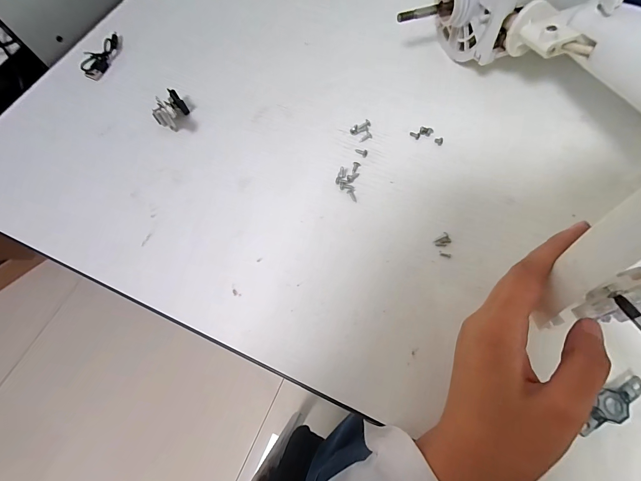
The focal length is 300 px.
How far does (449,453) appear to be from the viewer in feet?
0.513

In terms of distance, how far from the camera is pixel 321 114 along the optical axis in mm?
320

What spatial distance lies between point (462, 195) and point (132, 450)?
5.596 feet

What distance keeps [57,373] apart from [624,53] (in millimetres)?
1539

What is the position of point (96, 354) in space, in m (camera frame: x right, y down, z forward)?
(-0.839, 0.428, 1.173)

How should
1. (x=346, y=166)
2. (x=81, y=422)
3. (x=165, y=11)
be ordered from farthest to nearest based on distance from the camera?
(x=81, y=422)
(x=165, y=11)
(x=346, y=166)

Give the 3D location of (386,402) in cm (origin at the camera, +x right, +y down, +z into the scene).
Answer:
(4.8, 11.6, 21.4)

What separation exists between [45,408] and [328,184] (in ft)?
4.501

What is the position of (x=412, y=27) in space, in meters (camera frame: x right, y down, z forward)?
(0.110, -0.253, 0.360)

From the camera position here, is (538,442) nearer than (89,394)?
Yes

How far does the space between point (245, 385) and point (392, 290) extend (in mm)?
1597

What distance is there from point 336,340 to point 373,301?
43mm

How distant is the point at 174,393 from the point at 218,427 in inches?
10.76

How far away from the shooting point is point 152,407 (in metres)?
1.394

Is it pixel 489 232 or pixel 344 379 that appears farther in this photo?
pixel 489 232

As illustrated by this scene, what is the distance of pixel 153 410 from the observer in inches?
54.88

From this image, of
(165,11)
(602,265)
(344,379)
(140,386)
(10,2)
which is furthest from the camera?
(140,386)

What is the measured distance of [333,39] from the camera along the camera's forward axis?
0.377 metres

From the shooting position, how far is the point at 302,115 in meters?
0.323

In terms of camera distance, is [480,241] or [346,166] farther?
[346,166]

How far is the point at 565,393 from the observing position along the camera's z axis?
5.32 inches

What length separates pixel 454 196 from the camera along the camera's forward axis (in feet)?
0.894

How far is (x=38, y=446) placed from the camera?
3.532ft
